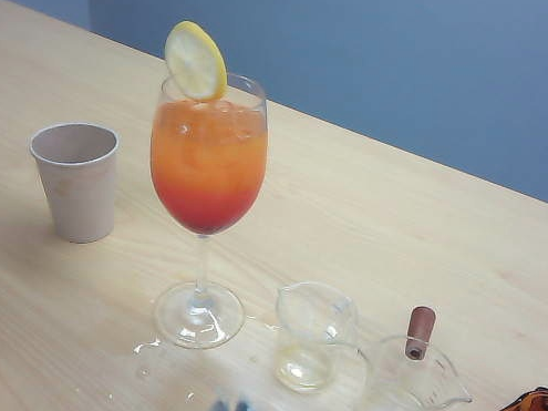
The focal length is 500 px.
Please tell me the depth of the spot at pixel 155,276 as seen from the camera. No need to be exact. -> 457 mm
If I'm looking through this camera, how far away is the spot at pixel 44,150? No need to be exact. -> 457 mm
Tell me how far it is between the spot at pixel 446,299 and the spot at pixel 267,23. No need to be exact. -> 1037 mm
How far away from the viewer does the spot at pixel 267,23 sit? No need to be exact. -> 1330 mm
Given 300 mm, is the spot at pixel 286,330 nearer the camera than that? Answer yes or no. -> no
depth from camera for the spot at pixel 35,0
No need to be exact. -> 1542 mm
